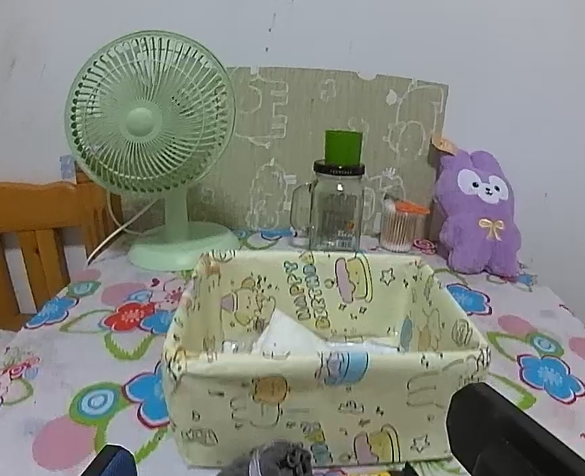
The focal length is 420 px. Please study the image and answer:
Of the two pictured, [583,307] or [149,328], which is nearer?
[149,328]

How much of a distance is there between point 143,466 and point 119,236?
0.515m

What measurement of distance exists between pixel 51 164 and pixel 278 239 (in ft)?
1.491

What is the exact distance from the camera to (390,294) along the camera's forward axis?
361mm

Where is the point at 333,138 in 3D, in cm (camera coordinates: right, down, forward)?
(5.4, -13.7, 55.9)

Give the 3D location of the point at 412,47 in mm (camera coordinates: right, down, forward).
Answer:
(190, -325, 624)

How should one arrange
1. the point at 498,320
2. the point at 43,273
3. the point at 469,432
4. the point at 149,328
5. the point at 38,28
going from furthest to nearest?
the point at 43,273
the point at 38,28
the point at 498,320
the point at 149,328
the point at 469,432

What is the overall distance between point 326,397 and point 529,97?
26.64 inches

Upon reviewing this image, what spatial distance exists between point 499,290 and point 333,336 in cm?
30.1

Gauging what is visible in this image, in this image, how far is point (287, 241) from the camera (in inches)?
26.57

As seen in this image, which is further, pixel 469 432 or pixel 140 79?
pixel 140 79

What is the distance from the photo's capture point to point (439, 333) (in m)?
0.288

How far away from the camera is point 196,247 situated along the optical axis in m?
0.581

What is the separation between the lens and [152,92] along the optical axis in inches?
17.49

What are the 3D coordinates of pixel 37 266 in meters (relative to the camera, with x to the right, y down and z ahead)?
(-0.509, 0.032, 0.725)

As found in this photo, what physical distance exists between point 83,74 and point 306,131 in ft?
1.196

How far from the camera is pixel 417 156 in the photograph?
26.93 inches

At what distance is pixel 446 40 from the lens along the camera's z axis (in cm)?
61.7

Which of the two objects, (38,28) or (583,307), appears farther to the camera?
(583,307)

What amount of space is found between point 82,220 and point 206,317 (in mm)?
493

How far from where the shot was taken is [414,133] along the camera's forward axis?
0.672 m

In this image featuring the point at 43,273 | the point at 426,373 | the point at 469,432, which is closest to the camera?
the point at 469,432

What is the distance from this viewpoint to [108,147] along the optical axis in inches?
18.29
